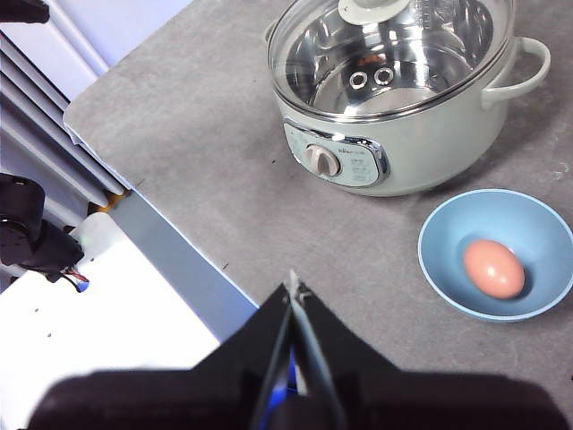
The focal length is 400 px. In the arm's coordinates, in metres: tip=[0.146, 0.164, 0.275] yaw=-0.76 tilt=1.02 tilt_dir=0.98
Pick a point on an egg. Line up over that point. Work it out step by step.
Egg: pixel (494, 268)
Where the gripper would land: (374, 426)
Gap right in the image ≈ 0.120 m
Gap up in the image ≈ 0.114 m
Image right, in the arm's axes = (cos(yaw), sin(yaw)) = (cos(-0.76), sin(-0.76)) = (0.725, -0.689)
Image up, in the arm's axes = (-sin(yaw), cos(yaw)) = (0.689, 0.725)
Move = gap right × image right + gap up × image up = 0.120 × (0.725, -0.689) + 0.114 × (0.689, 0.725) = (0.166, 0.000) m
Target = tip + move = (0.146, 0.164) + (0.166, 0.000) = (0.312, 0.164) m
Length of the move = √(0.166² + 0.000²) = 0.166 m
Lined up before moving (within 0.02 m)? 0.166 ≥ 0.02, so no
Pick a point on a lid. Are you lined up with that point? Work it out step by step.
Lid: pixel (337, 69)
Where the gripper would land: (374, 426)
Gap right in the image ≈ 0.005 m, after correcting for the viewing angle (in raw pixels, the point is left of the landing spot)
Gap up in the image ≈ 0.365 m
Image right, in the arm's axes = (cos(yaw), sin(yaw)) = (cos(-0.76), sin(-0.76)) = (0.725, -0.689)
Image up, in the arm's axes = (-sin(yaw), cos(yaw)) = (0.689, 0.725)
Move = gap right × image right + gap up × image up = 0.005 × (0.725, -0.689) + 0.365 × (0.689, 0.725) = (0.255, 0.261) m
Target = tip + move = (0.146, 0.164) + (0.255, 0.261) = (0.401, 0.425) m
Length of the move = √(0.255² + 0.261²) = 0.365 m
Lined up (within 0.02 m)? 0.365 ≥ 0.02, so no
